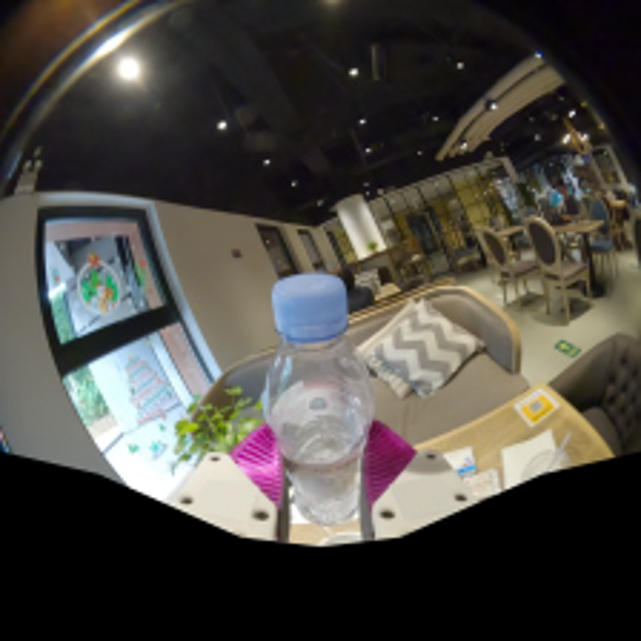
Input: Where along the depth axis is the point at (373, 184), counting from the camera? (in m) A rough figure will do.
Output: Looks like 5.01 metres.
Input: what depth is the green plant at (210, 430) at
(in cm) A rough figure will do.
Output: I'd say 49 centimetres.
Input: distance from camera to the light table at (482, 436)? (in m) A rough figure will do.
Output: Close to 0.42 metres.
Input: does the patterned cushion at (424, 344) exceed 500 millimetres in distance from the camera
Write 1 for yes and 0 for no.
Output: 1
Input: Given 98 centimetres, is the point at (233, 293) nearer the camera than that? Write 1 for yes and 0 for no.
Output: 0
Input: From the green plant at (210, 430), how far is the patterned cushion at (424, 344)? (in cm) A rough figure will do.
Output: That's roughly 96 centimetres.
